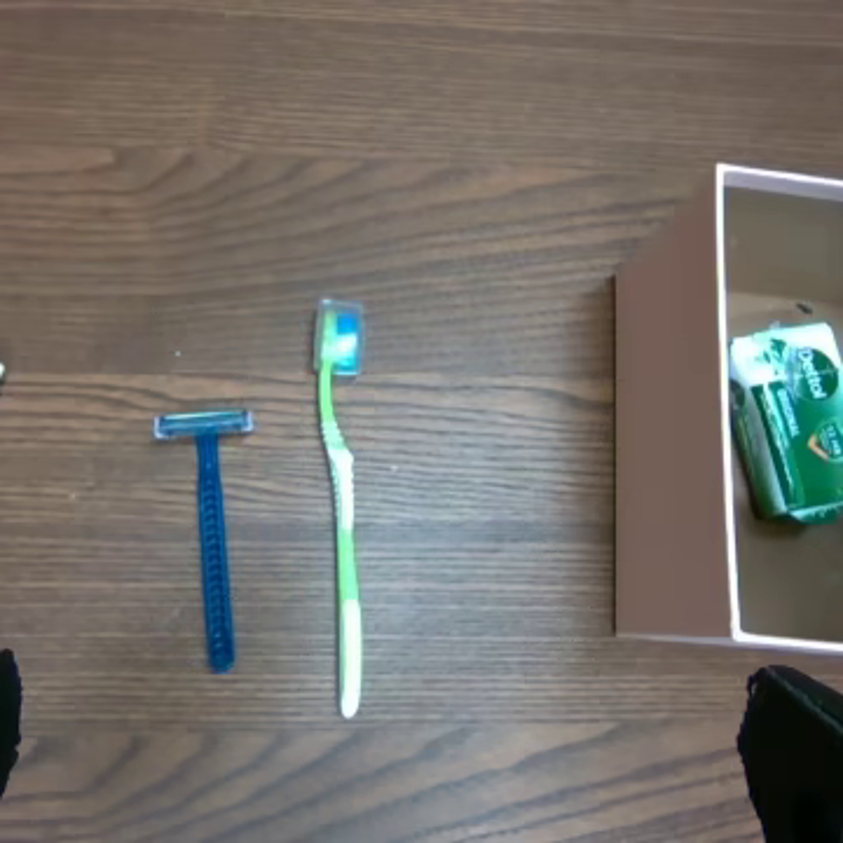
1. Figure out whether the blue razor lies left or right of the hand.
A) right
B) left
B
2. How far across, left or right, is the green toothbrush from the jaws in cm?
1.8 centimetres to the left
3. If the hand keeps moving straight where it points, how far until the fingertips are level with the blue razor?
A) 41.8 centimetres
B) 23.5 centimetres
B
